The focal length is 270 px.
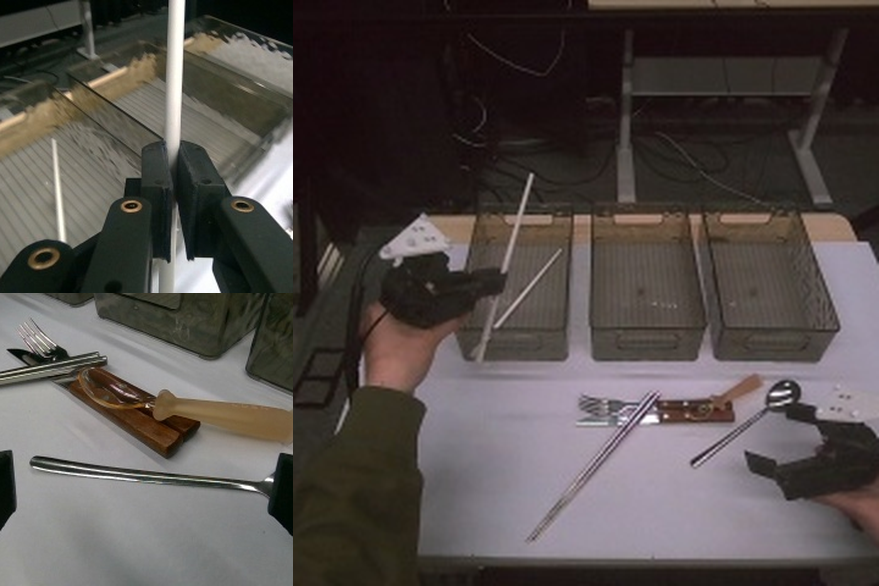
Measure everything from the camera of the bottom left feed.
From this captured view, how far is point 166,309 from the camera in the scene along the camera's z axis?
0.706 feet

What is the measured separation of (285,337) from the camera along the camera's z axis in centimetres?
17.1

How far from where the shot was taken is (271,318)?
0.557 feet

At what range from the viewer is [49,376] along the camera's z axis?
21.3cm

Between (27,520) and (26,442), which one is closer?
(27,520)

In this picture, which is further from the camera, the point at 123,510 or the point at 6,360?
the point at 6,360

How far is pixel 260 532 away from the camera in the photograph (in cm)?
13.0

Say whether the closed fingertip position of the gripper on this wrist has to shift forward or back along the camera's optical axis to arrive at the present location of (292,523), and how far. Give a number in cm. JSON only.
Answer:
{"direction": "back", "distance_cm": 2.8}

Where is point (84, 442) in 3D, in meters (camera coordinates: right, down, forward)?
(-0.040, 0.002, 0.169)

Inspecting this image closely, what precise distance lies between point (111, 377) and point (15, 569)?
0.13 m

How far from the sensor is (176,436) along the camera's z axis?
0.517 ft

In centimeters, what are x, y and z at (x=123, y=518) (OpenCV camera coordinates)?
(-1.2, 4.1, 13.6)

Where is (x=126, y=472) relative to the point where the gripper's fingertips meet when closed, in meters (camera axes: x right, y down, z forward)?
(-0.007, 0.013, 0.041)

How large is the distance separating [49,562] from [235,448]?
118 millimetres

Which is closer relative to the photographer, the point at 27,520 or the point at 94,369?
the point at 27,520

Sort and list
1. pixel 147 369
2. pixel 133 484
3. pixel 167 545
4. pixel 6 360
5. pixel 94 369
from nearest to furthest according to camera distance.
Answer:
pixel 167 545
pixel 133 484
pixel 94 369
pixel 147 369
pixel 6 360

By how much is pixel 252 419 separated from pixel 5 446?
0.15m

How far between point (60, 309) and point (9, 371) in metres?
0.14

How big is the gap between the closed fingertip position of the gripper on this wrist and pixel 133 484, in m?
0.04

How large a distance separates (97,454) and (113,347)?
12.1cm

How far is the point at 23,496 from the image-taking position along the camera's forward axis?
0.15m

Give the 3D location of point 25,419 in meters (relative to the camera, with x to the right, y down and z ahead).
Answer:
(-0.089, -0.015, 0.186)

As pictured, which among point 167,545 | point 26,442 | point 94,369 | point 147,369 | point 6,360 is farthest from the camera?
point 6,360

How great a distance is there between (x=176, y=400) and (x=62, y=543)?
0.331 ft

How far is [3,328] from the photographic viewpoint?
283mm

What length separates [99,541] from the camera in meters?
0.13

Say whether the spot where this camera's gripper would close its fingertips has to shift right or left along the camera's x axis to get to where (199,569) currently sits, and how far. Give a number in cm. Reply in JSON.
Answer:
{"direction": "right", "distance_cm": 2.8}
